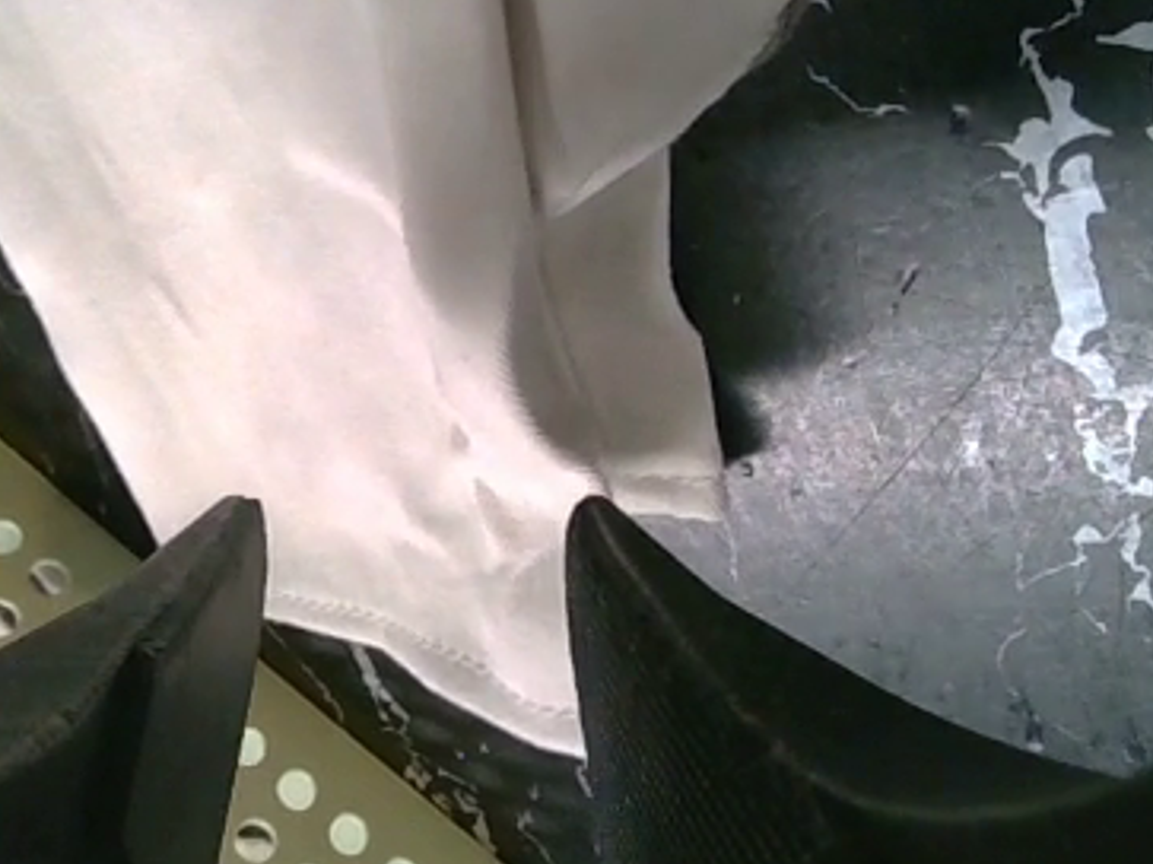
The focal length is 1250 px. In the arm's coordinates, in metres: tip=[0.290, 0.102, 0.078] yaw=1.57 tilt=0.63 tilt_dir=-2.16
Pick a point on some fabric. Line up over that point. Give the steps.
Fabric: pixel (341, 20)
Going straight down, the gripper lands at: (617, 327)
Offset right in the picture: about -0.041 m
Offset up in the picture: about 0.044 m
Picture right, in the arm's axes = (cos(yaw), sin(yaw)) = (cos(1.57), sin(1.57)) = (0.001, 1.000)
Picture up, in the arm's axes = (-sin(yaw), cos(yaw)) = (-1.000, 0.001)
Move = offset right * picture right + offset up * picture up = -0.041 * (0.001, 1.000) + 0.044 * (-1.000, 0.001) = (-0.044, -0.041) m
Target = tip + move = (0.290, 0.102) + (-0.044, -0.041) = (0.246, 0.061) m
Distance to move = sqrt((-0.044)^2 + (-0.041)^2) = 0.060 m
Lined up already (within 0.02 m)? 0.060 >= 0.02, so no
